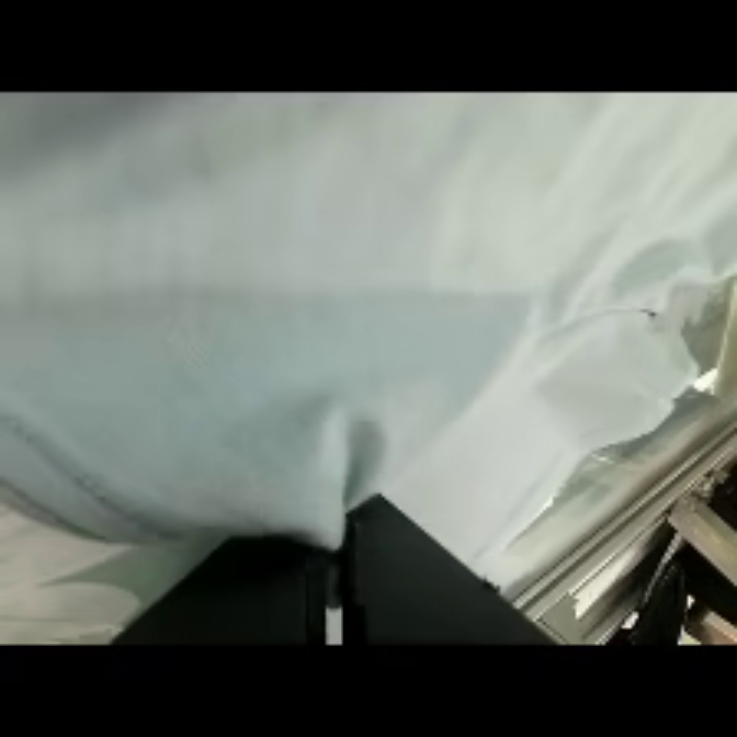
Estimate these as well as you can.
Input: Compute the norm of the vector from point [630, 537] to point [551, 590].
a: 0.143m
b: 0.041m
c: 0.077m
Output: c
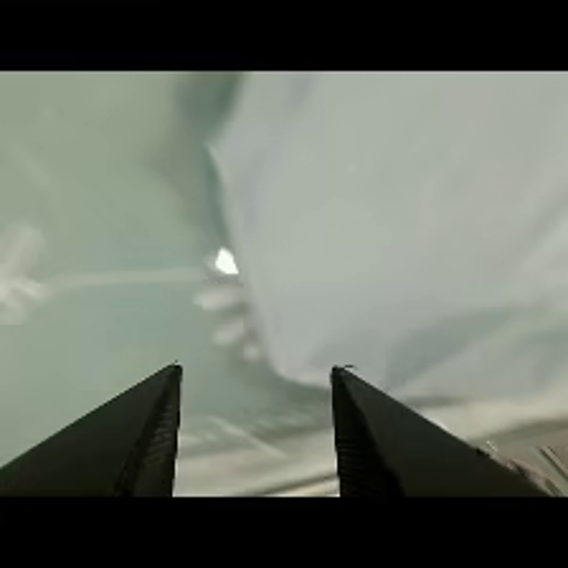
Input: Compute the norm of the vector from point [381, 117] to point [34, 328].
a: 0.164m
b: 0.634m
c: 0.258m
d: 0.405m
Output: a
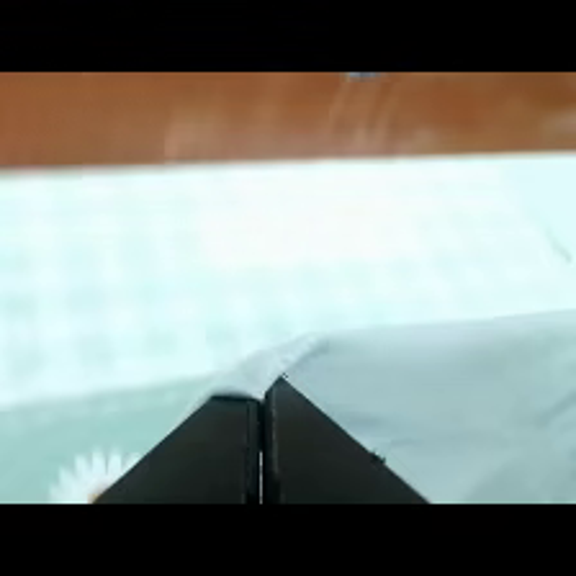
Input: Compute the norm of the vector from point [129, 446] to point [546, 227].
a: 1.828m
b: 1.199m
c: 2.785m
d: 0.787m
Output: d
